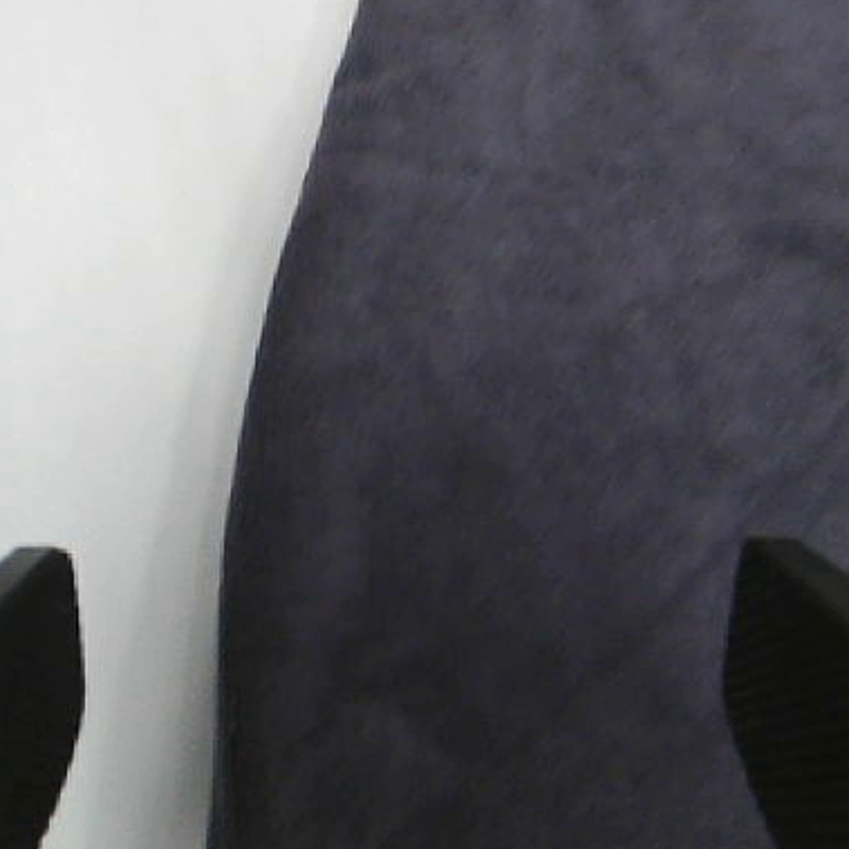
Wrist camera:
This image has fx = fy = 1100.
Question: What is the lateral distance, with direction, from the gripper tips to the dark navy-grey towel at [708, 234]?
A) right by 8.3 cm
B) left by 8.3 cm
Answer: A) right by 8.3 cm

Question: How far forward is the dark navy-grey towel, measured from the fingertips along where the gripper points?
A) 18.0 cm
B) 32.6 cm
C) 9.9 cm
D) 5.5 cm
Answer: A) 18.0 cm

